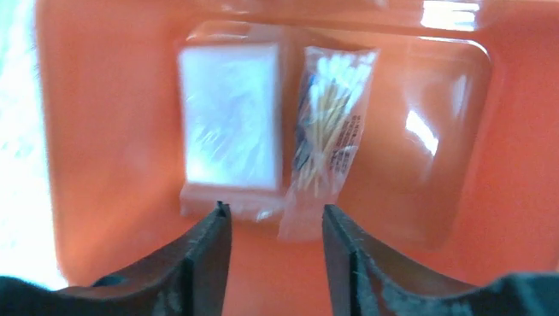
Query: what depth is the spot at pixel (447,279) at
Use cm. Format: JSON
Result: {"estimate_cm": 7.4}
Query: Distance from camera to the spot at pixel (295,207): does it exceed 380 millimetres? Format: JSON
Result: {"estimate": false}
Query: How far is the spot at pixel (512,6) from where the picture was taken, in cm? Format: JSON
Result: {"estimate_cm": 12.1}
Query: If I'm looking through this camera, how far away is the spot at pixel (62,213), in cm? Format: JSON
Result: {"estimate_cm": 18.3}
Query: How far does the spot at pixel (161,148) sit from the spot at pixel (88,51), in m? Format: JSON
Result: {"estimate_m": 0.089}
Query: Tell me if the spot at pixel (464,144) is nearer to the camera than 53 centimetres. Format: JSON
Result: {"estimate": true}
